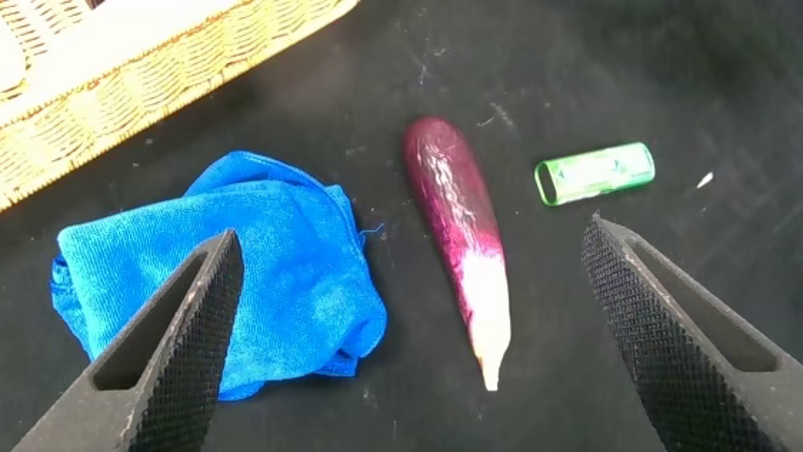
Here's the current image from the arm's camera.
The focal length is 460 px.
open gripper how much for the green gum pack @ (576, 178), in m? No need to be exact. 0.03
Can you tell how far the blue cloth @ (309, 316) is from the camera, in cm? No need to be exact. 23
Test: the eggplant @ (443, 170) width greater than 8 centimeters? no
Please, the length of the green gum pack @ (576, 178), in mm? 85
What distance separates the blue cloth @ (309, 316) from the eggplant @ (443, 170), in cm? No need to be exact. 12
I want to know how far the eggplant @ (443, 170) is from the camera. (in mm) 279
